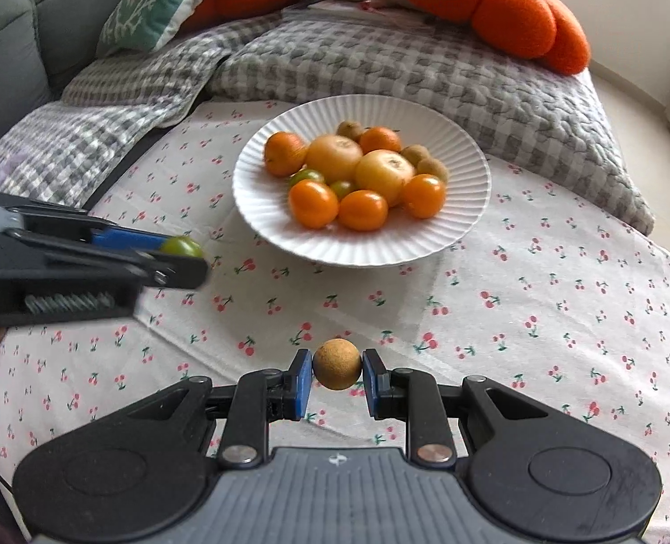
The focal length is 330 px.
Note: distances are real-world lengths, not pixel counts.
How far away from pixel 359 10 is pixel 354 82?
0.21 metres

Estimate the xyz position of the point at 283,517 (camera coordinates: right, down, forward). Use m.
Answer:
(-0.008, 0.038, 0.040)

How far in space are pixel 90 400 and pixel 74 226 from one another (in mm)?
166

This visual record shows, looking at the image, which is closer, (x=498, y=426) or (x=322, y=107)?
(x=498, y=426)

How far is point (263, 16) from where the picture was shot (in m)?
0.47

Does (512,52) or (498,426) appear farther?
(512,52)

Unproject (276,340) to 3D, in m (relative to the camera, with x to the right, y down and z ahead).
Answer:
(-0.042, 0.048, 0.229)

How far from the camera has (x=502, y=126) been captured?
292 mm

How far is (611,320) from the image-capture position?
0.711 ft

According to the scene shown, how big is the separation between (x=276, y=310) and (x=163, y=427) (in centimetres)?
18.3

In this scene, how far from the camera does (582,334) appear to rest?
0.702 ft

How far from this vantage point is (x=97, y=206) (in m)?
0.33

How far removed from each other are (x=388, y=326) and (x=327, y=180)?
4.92 inches

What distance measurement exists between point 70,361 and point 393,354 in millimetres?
286

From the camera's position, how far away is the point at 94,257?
9.4 cm

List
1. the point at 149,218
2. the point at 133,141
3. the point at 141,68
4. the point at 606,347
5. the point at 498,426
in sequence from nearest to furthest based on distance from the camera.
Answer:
the point at 498,426 < the point at 606,347 < the point at 149,218 < the point at 133,141 < the point at 141,68

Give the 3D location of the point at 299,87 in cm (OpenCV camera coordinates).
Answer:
(-4.4, -22.8, 36.1)

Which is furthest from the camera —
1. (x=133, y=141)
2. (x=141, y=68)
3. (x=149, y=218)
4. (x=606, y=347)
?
(x=141, y=68)

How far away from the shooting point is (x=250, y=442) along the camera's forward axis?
0.06 metres

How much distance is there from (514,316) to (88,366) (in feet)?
1.18

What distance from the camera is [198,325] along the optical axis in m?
0.24

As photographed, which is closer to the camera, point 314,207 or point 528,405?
point 528,405

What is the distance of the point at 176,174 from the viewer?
333mm
